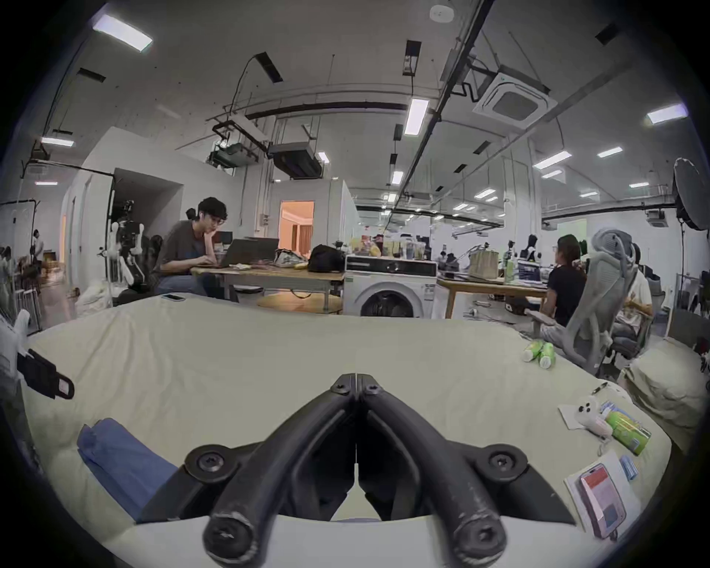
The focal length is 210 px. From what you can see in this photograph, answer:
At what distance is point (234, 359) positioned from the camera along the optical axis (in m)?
0.475

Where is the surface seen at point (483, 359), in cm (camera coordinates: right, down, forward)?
(40.3, 23.8, 55.4)

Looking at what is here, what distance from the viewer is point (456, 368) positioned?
20.18 inches

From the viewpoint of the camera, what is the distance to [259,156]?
200.78 inches

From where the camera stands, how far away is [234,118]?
108.42 inches

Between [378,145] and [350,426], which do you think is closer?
[350,426]

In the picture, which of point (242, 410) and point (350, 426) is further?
point (242, 410)

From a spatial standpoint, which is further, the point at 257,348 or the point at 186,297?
the point at 186,297

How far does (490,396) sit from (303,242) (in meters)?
6.678

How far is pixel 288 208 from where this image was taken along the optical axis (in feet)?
20.767

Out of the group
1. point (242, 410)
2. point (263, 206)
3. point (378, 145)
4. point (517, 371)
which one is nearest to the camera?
point (242, 410)

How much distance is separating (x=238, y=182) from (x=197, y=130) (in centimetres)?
212.1

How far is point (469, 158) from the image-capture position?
6393 millimetres

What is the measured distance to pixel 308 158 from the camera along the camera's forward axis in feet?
15.637

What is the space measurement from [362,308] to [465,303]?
3.478 meters

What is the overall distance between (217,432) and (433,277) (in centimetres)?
128.6

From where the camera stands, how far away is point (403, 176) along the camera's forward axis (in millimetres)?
7007

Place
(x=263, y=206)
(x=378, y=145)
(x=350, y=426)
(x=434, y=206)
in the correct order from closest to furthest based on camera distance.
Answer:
(x=350, y=426) < (x=263, y=206) < (x=378, y=145) < (x=434, y=206)

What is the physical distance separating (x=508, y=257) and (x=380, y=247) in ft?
14.563

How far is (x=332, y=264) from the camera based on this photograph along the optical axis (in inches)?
49.76

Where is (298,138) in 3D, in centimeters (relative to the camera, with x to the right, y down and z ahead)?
(-191.4, -496.5, 587.9)

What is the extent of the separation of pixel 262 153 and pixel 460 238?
7.389 metres

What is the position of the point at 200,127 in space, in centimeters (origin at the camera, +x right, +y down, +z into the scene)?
(-421.1, -428.0, 361.1)
